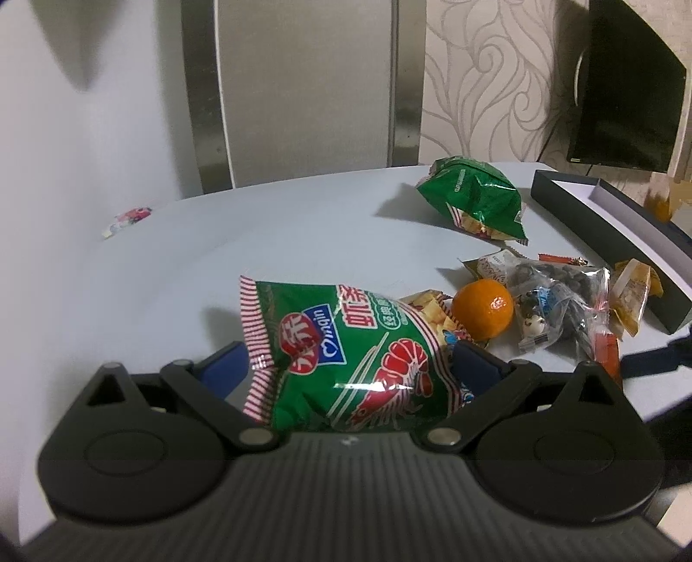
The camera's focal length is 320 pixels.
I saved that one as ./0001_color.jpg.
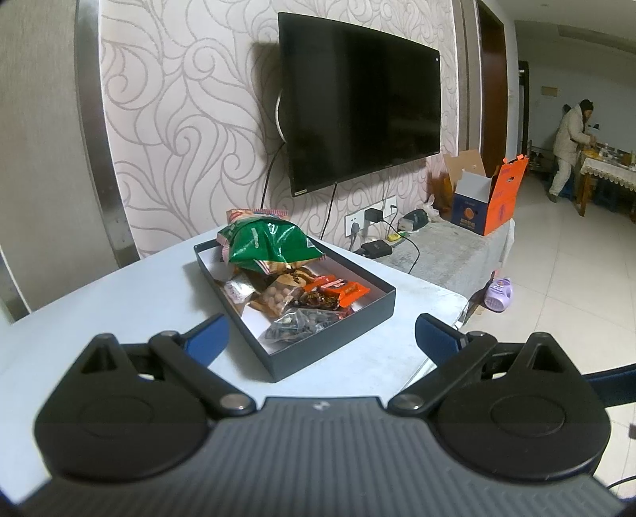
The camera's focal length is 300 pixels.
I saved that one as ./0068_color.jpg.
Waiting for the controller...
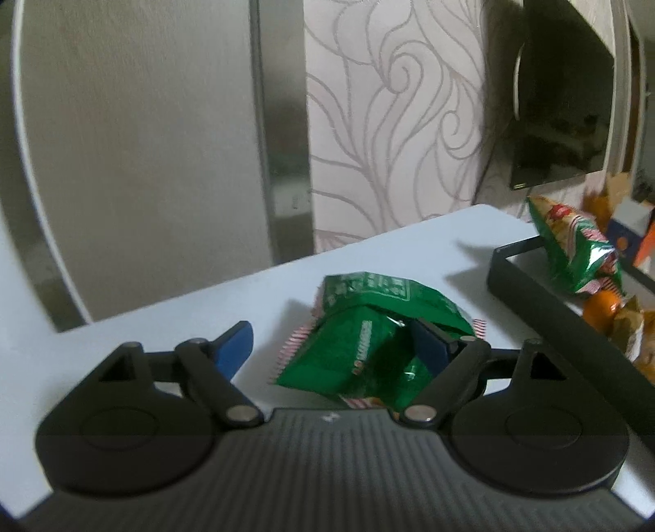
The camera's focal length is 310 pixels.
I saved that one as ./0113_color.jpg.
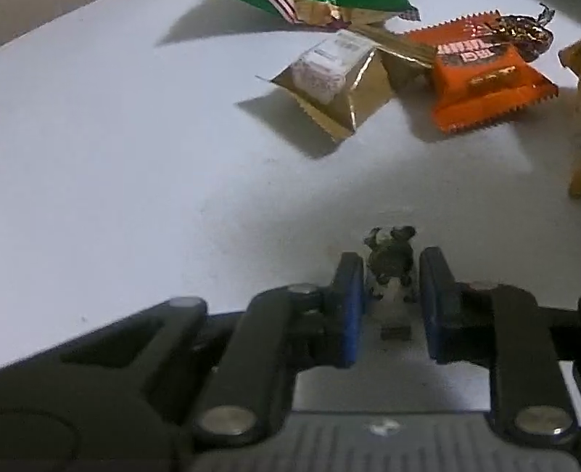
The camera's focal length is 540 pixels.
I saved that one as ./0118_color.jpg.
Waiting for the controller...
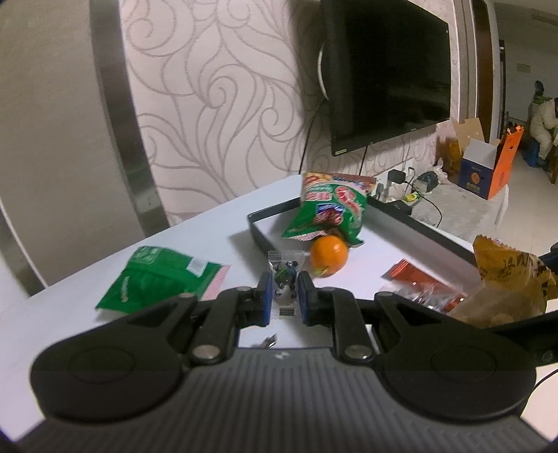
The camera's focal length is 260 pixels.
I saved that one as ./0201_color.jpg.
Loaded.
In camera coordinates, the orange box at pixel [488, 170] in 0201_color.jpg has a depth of 98.0 cm.
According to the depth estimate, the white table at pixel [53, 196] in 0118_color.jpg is 24.0 cm from the camera.
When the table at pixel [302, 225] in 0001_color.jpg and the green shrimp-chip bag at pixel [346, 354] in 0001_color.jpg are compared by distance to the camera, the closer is the green shrimp-chip bag.
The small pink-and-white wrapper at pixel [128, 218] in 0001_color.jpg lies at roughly 34.9 cm from the camera.
